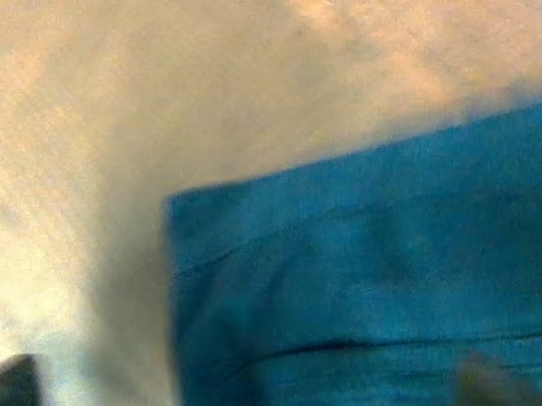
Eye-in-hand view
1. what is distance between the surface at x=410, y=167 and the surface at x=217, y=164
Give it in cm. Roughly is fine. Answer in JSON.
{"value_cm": 9}
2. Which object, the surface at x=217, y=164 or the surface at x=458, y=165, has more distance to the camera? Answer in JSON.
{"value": "surface at x=217, y=164"}
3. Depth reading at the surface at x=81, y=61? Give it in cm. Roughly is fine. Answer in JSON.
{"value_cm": 29}
